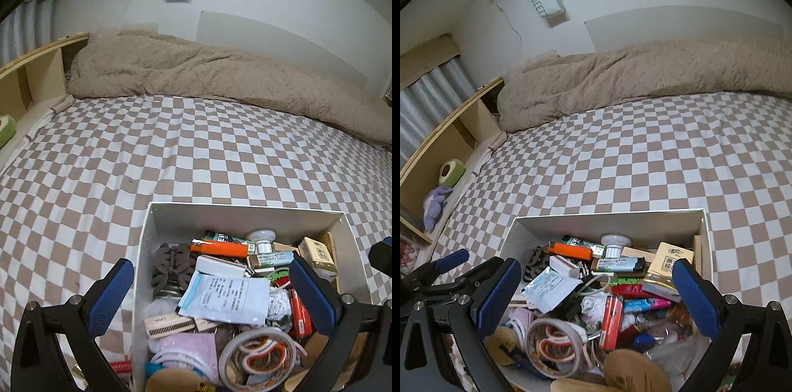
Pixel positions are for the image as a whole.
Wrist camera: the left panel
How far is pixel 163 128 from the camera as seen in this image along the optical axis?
1.691 feet

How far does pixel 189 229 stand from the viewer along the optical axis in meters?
0.267

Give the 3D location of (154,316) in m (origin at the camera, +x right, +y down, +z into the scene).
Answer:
(-0.050, 0.134, 0.174)

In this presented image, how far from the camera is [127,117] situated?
1.776ft

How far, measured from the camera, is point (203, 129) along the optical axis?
0.524 m

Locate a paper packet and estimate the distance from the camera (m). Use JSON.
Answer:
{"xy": [227, 297], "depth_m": 0.181}

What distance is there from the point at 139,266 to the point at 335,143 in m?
0.843

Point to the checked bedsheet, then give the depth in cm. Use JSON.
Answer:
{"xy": [182, 150], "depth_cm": 45.4}

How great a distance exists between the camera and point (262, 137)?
53.5cm

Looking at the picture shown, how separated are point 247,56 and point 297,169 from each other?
24.36 inches

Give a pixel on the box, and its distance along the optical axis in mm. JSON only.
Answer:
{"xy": [349, 241], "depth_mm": 216}

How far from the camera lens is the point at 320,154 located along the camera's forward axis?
0.535 meters

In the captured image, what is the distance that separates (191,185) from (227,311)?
0.273 metres

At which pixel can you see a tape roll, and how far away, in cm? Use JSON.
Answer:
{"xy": [258, 354], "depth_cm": 13.8}

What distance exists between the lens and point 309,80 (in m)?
0.617

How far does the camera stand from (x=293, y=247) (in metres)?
0.278

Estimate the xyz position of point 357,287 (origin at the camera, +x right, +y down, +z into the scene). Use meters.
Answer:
(0.244, 0.137, 0.174)

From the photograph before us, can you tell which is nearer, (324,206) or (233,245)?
(233,245)

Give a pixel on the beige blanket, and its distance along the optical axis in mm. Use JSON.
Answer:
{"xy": [212, 75], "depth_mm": 643}

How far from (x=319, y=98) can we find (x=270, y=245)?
2.465 feet

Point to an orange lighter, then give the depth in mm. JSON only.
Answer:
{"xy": [219, 248], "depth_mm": 248}

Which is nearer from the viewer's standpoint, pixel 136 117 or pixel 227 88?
pixel 136 117

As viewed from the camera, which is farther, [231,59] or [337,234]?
[231,59]
